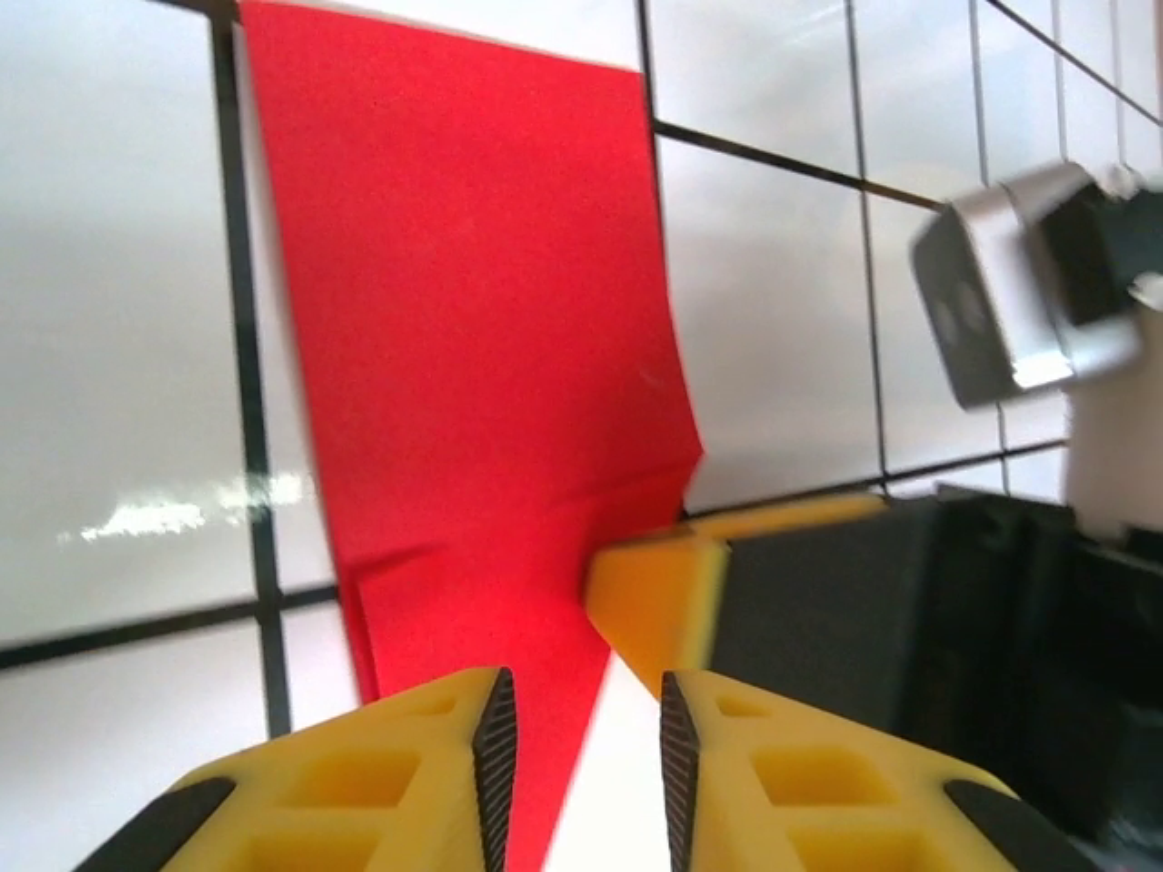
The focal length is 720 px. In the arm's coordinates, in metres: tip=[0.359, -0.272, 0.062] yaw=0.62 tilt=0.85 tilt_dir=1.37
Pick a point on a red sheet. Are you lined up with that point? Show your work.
Red sheet: pixel (502, 427)
Going straight down, the gripper lands at: (404, 638)
Error right in the picture: about 0.021 m
Error up in the picture: about 0.042 m
Picture right, in the arm's axes = (cos(yaw), sin(yaw)) = (cos(0.62), sin(0.62)) = (0.814, 0.581)
Picture up, in the arm's axes = (-sin(yaw), cos(yaw)) = (-0.581, 0.814)
Move = error right * picture right + error up * picture up = 0.021 * (0.814, 0.581) + 0.042 * (-0.581, 0.814) = (-0.007, 0.046) m
New position = tip + move = (0.359, -0.272) + (-0.007, 0.046) = (0.352, -0.226) m
Distance to move = sqrt((-0.007)^2 + 0.046^2) = 0.047 m
Lined up (within 0.02 m)? 0.047 >= 0.02, so no
